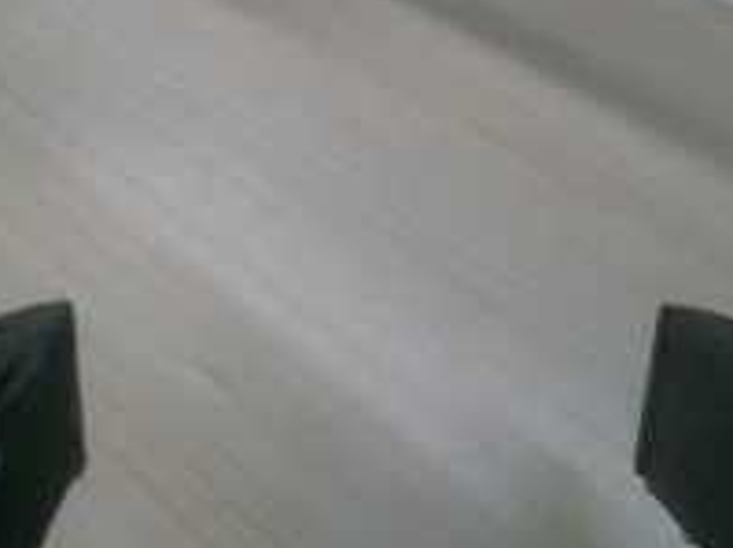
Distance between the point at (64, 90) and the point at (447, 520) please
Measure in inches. 4.4 in.
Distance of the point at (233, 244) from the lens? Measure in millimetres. 143 mm.
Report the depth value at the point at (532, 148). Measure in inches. 6.0 in.
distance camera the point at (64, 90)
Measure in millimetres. 160 mm.
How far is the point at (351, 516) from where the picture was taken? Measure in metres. 0.122 m.
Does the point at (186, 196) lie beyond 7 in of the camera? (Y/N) N.
